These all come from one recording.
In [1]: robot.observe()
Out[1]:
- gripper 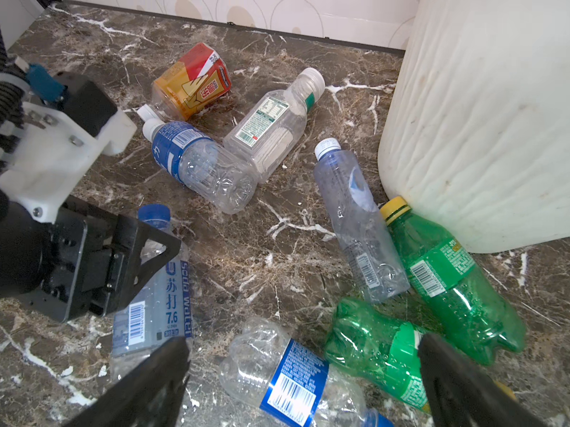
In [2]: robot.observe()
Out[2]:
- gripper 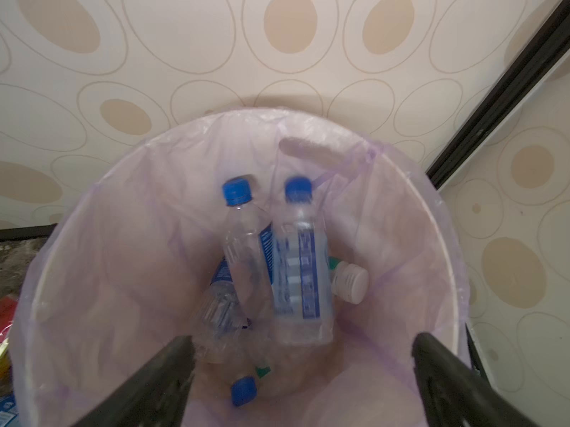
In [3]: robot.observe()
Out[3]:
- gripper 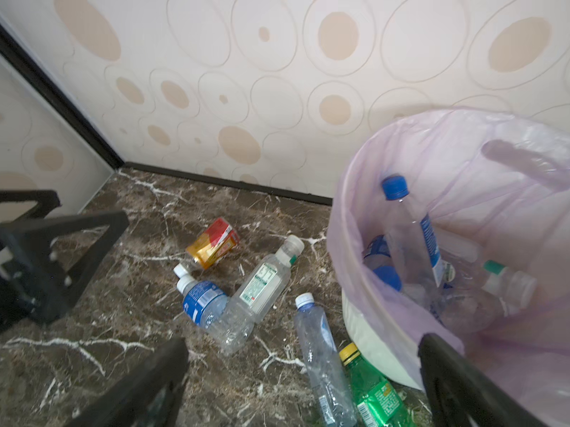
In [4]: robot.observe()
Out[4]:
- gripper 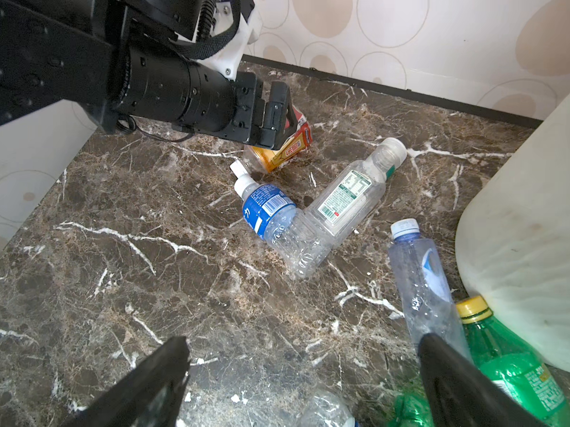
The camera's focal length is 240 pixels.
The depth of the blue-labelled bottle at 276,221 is 11.9 in.
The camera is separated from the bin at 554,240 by 5.7 in.
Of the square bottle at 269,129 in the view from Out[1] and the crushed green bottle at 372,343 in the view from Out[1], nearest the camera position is the crushed green bottle.
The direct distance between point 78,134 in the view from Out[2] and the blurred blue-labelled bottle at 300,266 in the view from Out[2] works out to 14.4 in.
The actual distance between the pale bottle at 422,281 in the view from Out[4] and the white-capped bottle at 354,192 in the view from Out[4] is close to 4.8 in.
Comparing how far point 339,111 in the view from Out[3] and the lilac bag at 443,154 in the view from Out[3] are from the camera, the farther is point 339,111 in the view from Out[3].
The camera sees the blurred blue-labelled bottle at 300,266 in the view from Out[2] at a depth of 9.8 in.
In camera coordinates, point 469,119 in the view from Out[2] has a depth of 15.2 in.
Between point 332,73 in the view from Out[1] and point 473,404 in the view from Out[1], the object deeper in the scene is point 332,73 in the view from Out[1].
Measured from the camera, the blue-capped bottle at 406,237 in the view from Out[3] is 12.1 in away.
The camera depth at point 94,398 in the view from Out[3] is 16.9 in.
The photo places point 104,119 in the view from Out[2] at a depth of 13.6 in.
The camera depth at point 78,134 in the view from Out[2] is 14.3 in.
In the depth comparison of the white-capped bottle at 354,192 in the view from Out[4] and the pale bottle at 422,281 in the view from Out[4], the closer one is the pale bottle.
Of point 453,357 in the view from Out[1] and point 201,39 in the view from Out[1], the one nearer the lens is point 453,357 in the view from Out[1].
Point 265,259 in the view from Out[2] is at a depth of 10.7 in.
